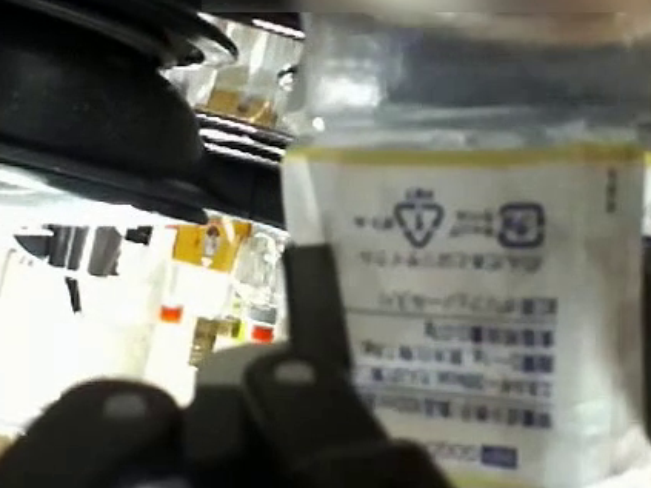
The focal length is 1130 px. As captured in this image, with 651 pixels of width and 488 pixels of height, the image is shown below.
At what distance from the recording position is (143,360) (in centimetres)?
236.4

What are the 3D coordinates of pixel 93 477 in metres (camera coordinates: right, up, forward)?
(-0.022, -0.022, 0.106)

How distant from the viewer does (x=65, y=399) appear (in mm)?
118

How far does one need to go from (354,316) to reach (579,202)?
36 millimetres

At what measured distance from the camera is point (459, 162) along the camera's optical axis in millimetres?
160

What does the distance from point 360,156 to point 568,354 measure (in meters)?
0.041

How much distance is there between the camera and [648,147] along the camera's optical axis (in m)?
0.161

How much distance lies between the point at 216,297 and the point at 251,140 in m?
0.871

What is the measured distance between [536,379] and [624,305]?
0.016 metres

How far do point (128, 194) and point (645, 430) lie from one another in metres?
0.312

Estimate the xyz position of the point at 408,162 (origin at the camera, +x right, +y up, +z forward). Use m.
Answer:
(0.012, 0.012, 0.162)

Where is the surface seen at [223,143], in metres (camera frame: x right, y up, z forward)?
(-0.050, 0.049, 0.546)

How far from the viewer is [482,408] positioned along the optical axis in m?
0.161

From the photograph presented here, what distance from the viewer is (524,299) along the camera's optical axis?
0.159 m

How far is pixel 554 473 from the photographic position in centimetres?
16.0

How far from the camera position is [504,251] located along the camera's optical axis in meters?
0.159

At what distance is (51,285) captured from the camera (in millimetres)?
2308

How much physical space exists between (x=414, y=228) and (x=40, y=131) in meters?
0.283
